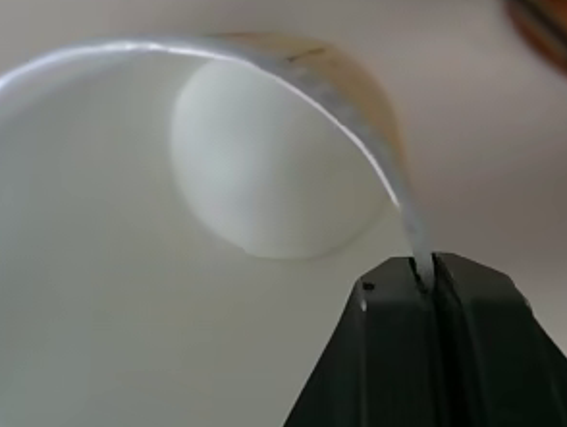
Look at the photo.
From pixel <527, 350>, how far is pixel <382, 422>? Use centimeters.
1.6

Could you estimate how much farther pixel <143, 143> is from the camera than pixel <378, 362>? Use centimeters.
9.9

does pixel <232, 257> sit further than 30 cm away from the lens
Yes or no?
no

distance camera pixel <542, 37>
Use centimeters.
25.9

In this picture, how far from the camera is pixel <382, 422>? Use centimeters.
6.4

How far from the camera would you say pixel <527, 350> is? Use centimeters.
7.0

